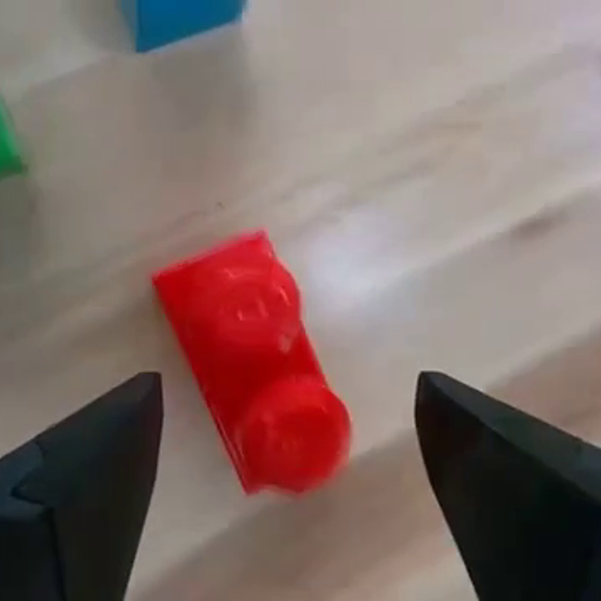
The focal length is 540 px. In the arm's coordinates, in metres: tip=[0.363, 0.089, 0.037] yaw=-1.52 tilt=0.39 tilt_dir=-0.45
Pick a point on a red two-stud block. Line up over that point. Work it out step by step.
Red two-stud block: at (251, 361)
Going straight down, the gripper lands at: (286, 393)
Gap right in the image ≈ -0.007 m
Gap up in the image ≈ 0.006 m
Image right, in the arm's axes = (cos(yaw), sin(yaw)) = (cos(-1.52), sin(-1.52)) = (0.051, -0.999)
Image up, in the arm's axes = (-sin(yaw), cos(yaw)) = (0.999, 0.051)
Move = gap right * image right + gap up * image up = -0.007 * (0.051, -0.999) + 0.006 * (0.999, 0.051) = (0.006, 0.007) m
New position = tip + move = (0.363, 0.089) + (0.006, 0.007) = (0.369, 0.096) m
Distance to move = sqrt(0.006^2 + 0.007^2) = 0.009 m
Already lined up (within 0.02 m)? 0.009 < 0.02, so yes
